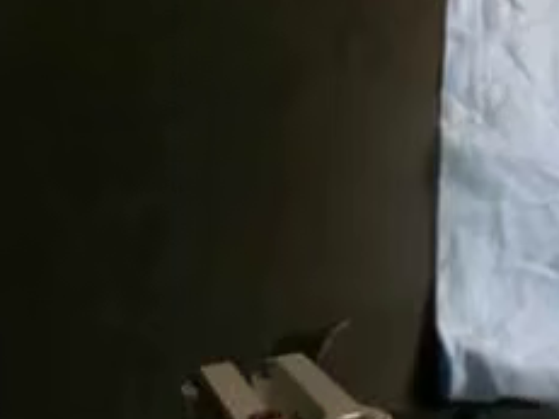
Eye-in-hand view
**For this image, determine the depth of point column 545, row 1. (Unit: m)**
0.37 m

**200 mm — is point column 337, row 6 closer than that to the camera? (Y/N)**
N

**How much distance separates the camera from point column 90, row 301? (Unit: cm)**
27 cm

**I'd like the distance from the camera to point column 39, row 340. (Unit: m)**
0.26 m

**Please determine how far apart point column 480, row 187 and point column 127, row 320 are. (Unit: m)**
0.13 m

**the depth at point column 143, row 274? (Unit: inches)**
11 in

